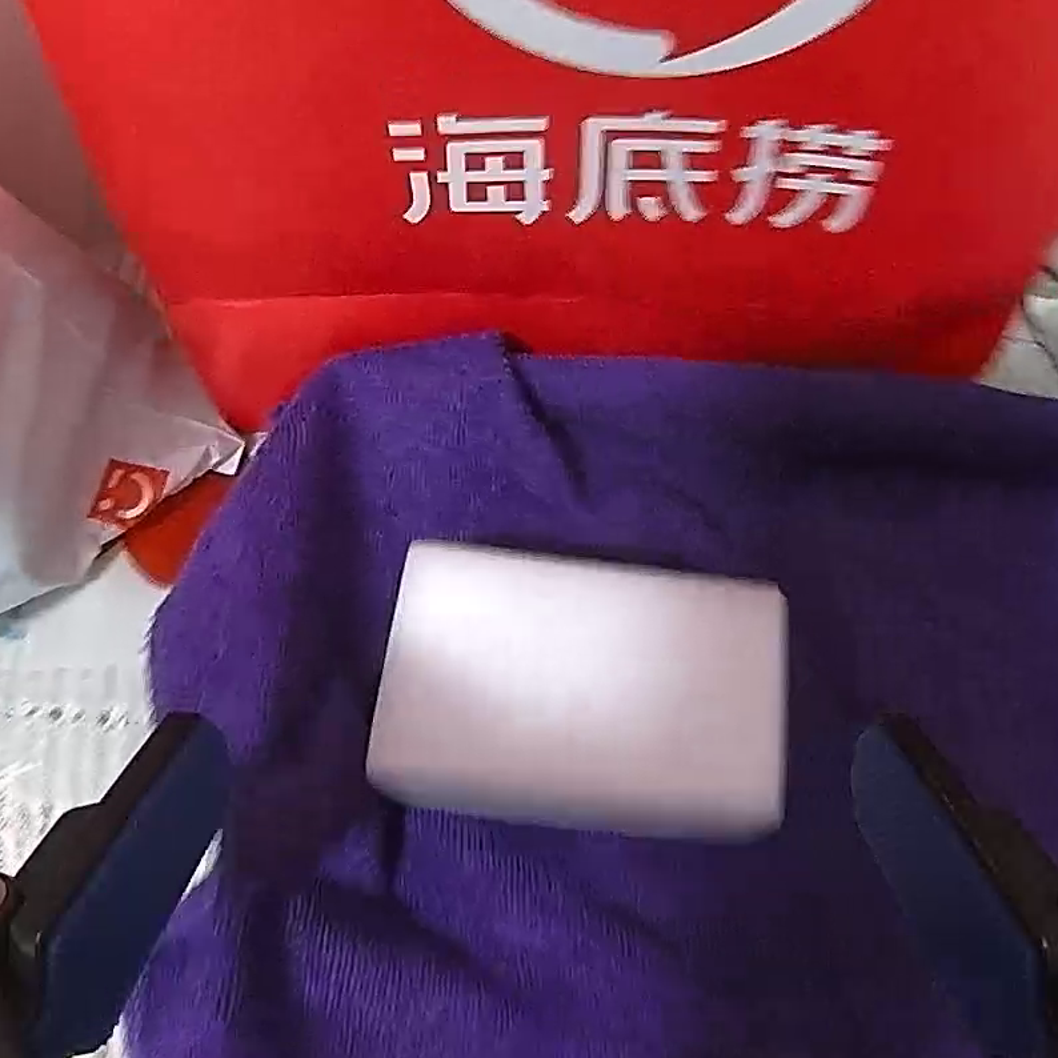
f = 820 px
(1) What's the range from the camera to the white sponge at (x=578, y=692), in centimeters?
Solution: 15.4
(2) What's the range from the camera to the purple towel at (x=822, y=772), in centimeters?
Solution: 17.7
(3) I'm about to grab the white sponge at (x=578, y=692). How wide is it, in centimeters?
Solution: 5.5
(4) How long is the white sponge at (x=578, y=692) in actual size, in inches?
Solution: 3.2
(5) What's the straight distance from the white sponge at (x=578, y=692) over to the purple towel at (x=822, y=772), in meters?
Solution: 0.069
